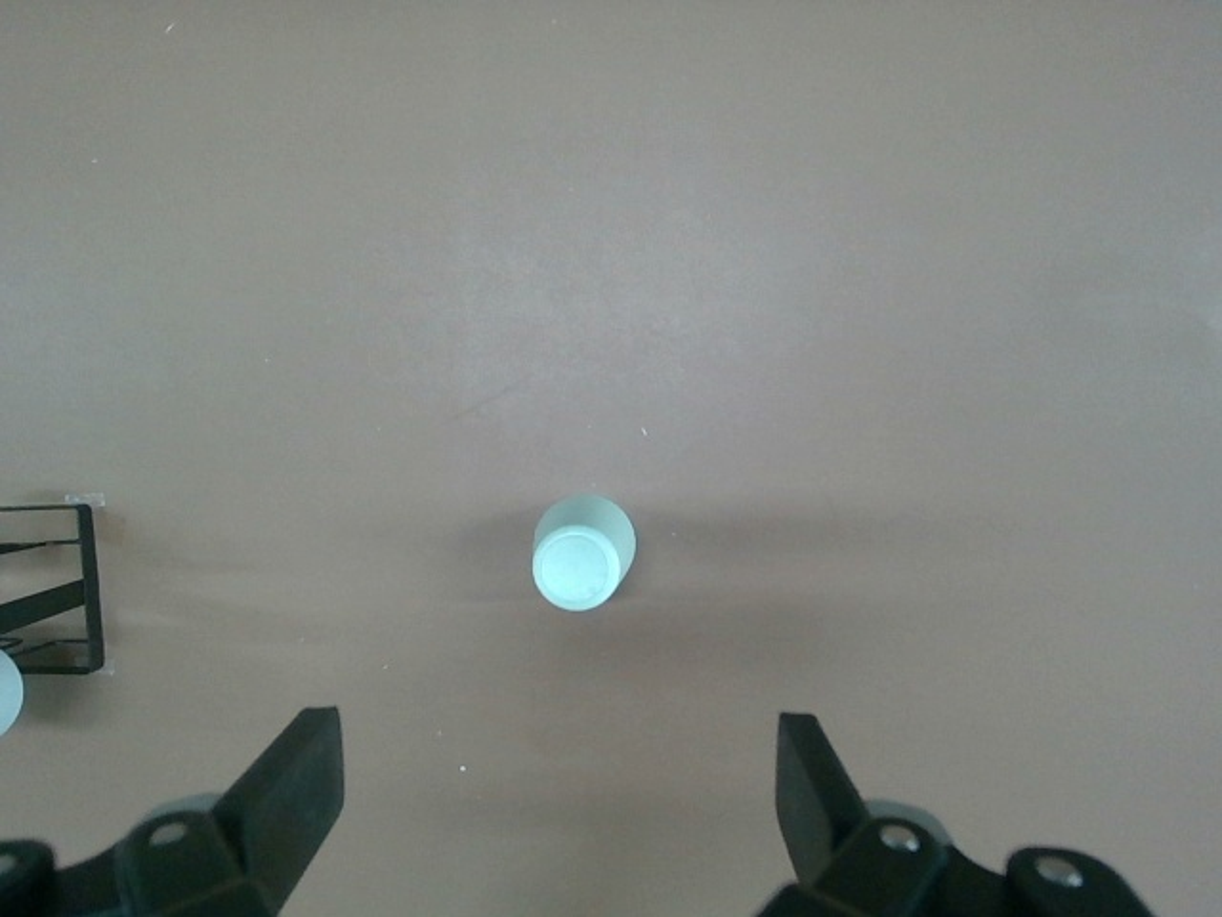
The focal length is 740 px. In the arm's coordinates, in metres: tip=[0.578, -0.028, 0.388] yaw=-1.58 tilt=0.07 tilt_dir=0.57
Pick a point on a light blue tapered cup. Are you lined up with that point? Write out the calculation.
Light blue tapered cup: at (583, 535)
Spot straight below the gripper: (615, 514)
Error right in the picture ≈ -0.019 m
Error up in the picture ≈ -0.006 m
Picture right, in the arm's axes = (cos(yaw), sin(yaw)) = (cos(-1.58), sin(-1.58)) = (-0.009, -1.000)
Picture up, in the arm's axes = (-sin(yaw), cos(yaw)) = (1.000, -0.009)
Move = error right × picture right + error up × picture up = -0.019 × (-0.009, -1.000) + (-0.006) × (1.000, -0.009) = (-0.006, 0.019) m
Target = tip + move = (0.578, -0.028) + (-0.006, 0.019) = (0.572, -0.009) m
Length of the move = √((-0.006)² + 0.019²) = 0.01992 m
Lined up (within 0.02 m)? 0.01992 < 0.02, so yes
